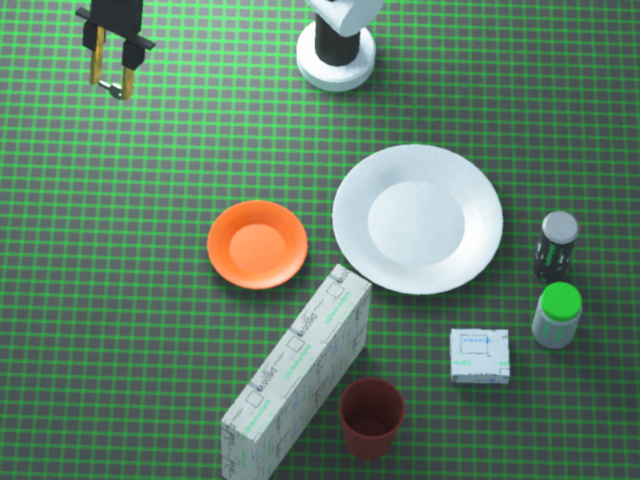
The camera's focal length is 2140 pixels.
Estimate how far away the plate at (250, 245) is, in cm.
316.6
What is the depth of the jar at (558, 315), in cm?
300.6
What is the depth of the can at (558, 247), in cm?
305.7
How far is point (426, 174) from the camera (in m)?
3.236
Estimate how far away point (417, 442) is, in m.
3.038
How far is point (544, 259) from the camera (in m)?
3.105
